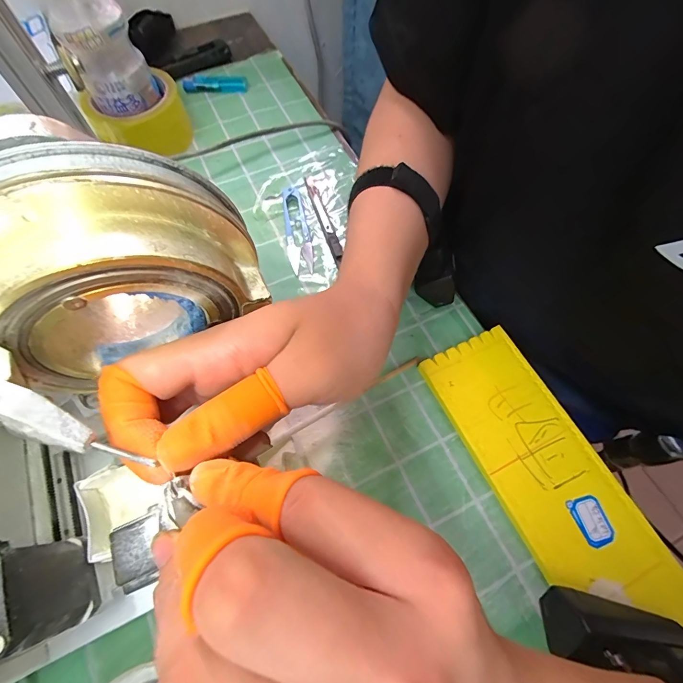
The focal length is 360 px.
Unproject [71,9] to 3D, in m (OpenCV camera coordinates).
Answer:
(-0.222, -0.274, 0.295)

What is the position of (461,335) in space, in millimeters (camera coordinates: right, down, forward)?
(108, -6, 321)

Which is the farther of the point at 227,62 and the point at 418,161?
the point at 227,62

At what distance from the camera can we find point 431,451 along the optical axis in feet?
0.907

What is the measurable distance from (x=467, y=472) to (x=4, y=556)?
26.6cm

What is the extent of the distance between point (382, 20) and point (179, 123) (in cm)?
24.2

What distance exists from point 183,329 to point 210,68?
0.467 m

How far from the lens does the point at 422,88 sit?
10.98 inches

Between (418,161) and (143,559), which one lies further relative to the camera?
(418,161)

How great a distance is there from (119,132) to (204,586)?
0.425 meters

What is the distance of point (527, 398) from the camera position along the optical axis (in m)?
0.280

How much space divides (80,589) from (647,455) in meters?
0.457

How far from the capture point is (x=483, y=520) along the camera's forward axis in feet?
0.837

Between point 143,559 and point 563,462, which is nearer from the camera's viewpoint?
point 143,559

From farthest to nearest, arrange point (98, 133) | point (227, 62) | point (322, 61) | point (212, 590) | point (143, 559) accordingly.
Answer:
1. point (322, 61)
2. point (227, 62)
3. point (98, 133)
4. point (143, 559)
5. point (212, 590)

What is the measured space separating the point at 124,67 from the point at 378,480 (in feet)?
1.430

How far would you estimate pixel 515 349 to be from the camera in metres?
0.299

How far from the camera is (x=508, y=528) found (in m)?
0.254

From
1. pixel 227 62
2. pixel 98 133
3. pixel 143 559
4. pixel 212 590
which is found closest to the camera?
pixel 212 590

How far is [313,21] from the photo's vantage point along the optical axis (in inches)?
22.45

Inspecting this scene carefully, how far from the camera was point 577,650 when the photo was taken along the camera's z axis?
184mm

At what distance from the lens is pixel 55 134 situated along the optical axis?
4.68 inches

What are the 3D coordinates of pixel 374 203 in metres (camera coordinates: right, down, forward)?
(0.022, -0.095, 0.245)
